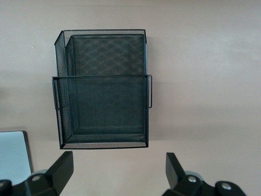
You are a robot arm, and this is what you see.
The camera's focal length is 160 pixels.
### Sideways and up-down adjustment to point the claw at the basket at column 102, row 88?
You'd go 85 millimetres to the left and 50 millimetres up.

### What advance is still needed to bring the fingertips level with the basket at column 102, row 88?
Roughly 389 millimetres ahead of the tips.

